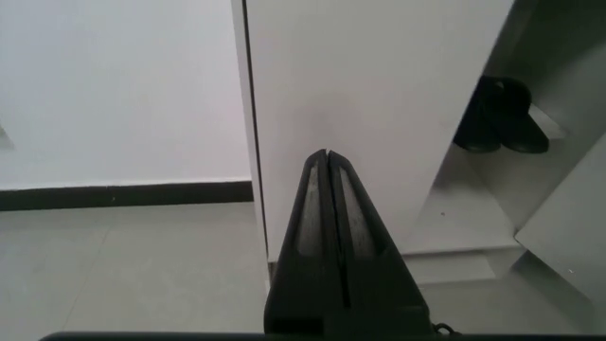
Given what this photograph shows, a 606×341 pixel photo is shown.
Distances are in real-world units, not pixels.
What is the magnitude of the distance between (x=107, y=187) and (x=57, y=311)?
264 millimetres

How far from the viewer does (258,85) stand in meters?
0.29

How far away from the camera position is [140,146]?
65.4 centimetres

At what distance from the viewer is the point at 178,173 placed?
70.8 cm

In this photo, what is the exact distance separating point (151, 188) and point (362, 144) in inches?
22.12

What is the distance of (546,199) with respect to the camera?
1.667 ft

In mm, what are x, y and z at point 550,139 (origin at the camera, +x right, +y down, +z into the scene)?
(403, -53, 499)

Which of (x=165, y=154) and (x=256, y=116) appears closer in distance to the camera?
(x=256, y=116)

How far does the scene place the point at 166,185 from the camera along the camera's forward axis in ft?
2.37

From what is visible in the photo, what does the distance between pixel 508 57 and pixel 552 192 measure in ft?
0.88

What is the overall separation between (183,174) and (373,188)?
18.73 inches

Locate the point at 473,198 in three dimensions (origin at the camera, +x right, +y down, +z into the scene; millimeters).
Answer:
(351, 52, 632)

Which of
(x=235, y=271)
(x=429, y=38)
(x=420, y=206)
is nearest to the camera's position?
(x=429, y=38)

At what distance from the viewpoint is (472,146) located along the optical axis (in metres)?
0.42

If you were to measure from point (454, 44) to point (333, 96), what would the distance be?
0.392ft

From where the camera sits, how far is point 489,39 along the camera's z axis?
285mm

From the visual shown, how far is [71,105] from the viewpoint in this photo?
0.58 m

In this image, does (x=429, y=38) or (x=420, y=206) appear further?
(x=420, y=206)

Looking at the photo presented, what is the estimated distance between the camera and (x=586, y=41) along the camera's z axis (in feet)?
1.45

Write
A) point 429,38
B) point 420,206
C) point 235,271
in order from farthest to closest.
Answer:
point 235,271, point 420,206, point 429,38

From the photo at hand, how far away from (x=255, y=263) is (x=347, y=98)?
1.521 feet

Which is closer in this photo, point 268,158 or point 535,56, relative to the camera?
point 268,158

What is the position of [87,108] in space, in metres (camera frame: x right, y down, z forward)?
(-0.406, -0.122, 0.589)
